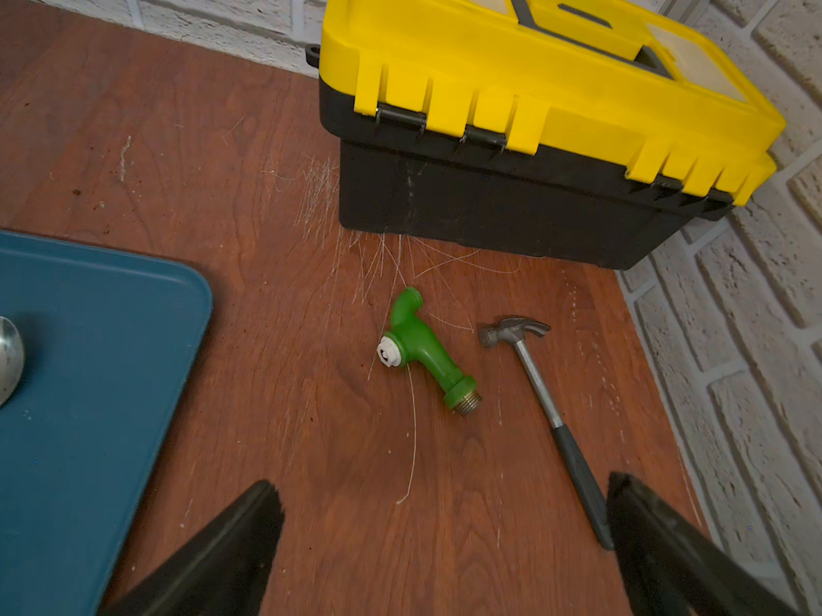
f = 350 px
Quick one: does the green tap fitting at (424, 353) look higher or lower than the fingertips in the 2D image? higher
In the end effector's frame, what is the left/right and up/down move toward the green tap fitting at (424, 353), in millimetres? left: 20 / down: 53
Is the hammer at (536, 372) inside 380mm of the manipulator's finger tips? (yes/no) yes
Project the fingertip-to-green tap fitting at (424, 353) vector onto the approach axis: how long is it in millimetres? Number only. 145
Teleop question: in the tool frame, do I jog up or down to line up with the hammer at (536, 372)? down
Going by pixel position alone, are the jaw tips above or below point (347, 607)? above
